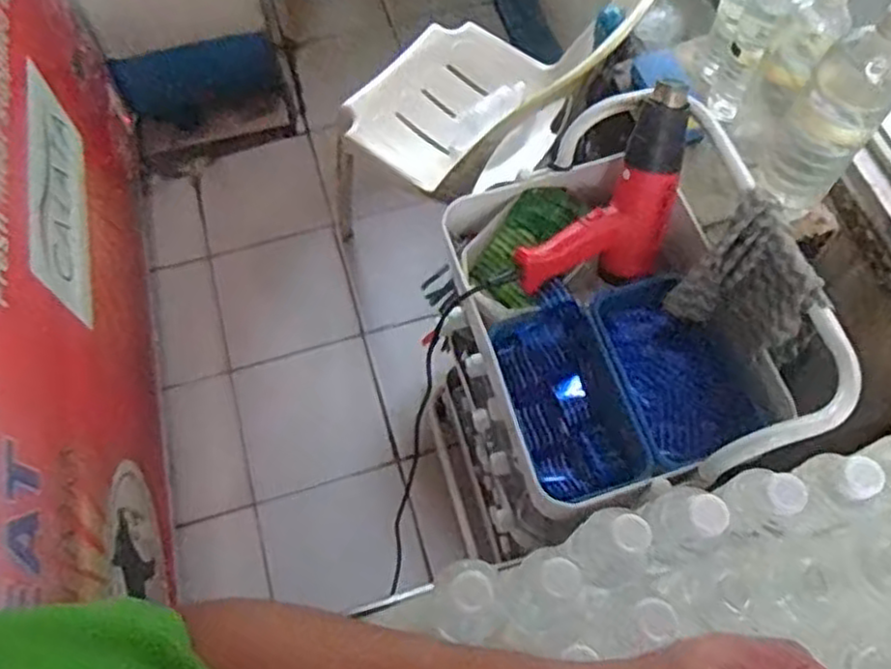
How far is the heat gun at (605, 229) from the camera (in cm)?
81.5
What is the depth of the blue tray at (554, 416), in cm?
82.7
